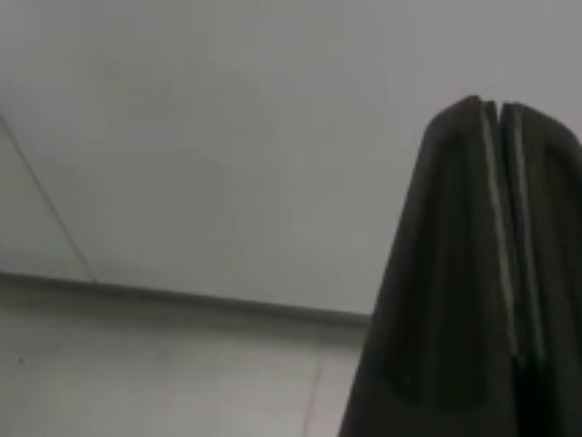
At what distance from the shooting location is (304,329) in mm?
825

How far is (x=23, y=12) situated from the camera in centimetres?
50.8

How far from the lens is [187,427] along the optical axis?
790 millimetres

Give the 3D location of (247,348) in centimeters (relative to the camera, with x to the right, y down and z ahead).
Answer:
(-3.6, 11.6, 82.2)

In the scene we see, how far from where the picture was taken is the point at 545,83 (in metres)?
0.460

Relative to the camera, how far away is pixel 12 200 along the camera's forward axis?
2.239ft

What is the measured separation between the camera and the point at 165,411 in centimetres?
80.1

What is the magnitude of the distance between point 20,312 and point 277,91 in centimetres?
46.2

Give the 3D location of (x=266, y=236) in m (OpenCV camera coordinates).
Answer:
(-0.016, 0.012, 0.649)

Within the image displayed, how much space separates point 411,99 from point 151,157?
0.188 m

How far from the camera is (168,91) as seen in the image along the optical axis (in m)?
0.536

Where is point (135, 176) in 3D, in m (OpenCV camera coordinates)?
(-0.102, -0.029, 0.619)

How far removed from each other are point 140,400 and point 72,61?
0.372 m

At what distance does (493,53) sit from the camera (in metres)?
0.452

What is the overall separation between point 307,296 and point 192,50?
0.268 metres

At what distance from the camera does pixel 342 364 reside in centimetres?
80.0

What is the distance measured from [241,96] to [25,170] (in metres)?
0.195
